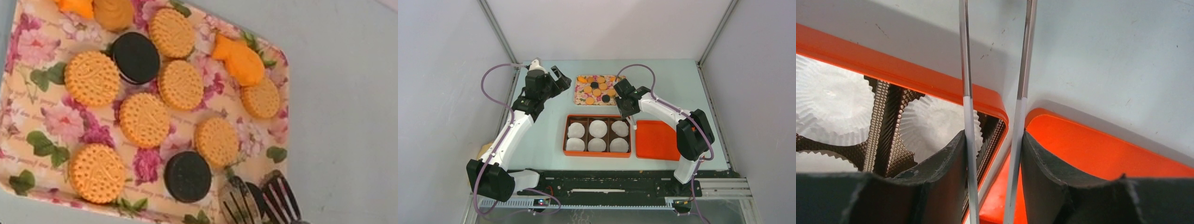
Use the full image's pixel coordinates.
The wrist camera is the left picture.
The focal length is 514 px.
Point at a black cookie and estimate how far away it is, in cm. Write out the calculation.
Position in the image: (188, 176)
Edges: (174, 155), (200, 198)
Size in the image = sqrt((200 - 174)^2 + (198 - 155)^2) = 50 px
Real size: about 4.6 cm
Distance = focal length * real size / size in the image = 514 * 4.6 / 50 = 47.3 cm
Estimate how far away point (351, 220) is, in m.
0.592
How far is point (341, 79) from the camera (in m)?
0.624
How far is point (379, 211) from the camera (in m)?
0.625
